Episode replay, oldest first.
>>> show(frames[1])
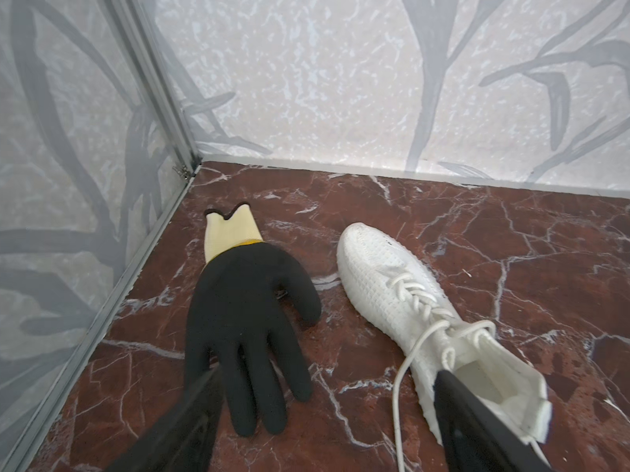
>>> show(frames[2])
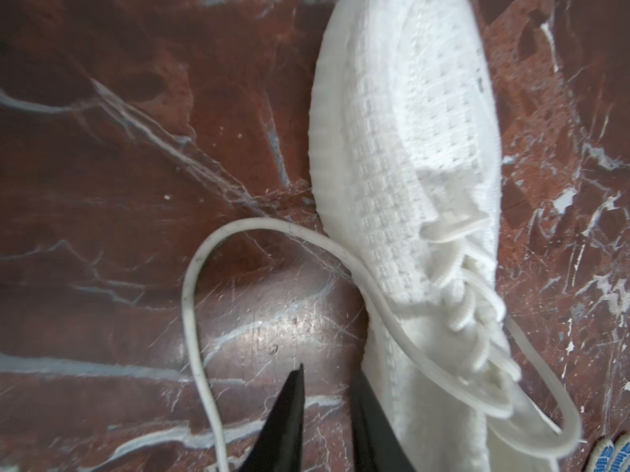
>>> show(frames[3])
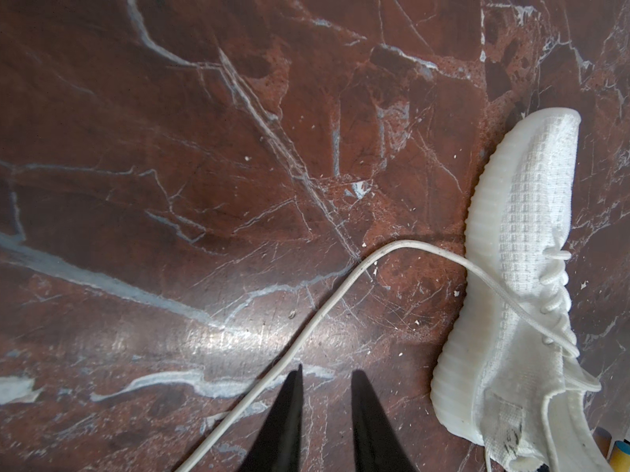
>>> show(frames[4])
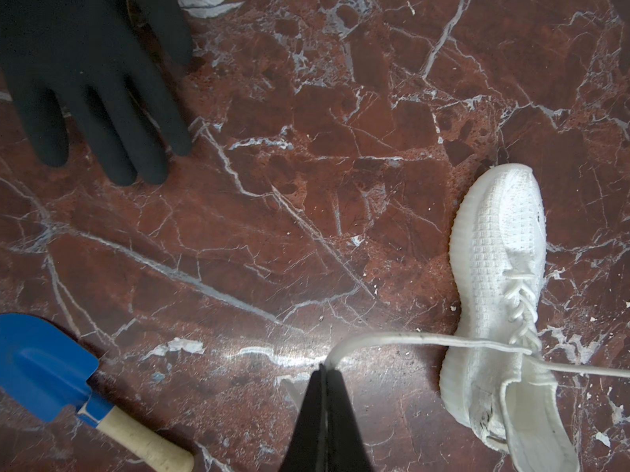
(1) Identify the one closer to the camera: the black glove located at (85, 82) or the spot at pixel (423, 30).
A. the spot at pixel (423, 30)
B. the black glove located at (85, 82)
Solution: B
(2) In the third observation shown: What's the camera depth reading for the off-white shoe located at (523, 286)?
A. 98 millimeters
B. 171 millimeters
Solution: B
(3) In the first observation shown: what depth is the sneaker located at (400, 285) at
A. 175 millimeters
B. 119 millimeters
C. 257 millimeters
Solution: C
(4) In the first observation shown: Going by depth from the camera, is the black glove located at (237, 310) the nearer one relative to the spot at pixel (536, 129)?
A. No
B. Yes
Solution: B
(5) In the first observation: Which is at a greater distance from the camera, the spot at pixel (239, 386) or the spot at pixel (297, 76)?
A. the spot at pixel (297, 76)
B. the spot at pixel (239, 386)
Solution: A
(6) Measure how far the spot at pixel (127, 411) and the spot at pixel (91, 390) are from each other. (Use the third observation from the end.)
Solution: 18 millimeters
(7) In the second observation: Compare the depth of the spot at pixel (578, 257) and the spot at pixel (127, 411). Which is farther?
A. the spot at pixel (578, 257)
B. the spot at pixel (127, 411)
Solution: A
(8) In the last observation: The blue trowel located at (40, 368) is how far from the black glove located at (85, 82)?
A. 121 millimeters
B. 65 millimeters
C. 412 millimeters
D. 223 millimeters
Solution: D
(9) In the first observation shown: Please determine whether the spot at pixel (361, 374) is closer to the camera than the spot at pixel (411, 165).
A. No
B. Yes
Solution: B
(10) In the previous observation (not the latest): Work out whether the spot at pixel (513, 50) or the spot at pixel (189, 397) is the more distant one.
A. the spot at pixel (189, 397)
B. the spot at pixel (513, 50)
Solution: B
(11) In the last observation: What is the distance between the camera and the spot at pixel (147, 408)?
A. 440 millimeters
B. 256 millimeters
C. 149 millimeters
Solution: B
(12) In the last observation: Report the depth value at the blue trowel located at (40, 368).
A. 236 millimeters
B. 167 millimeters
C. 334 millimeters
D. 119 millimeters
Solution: A
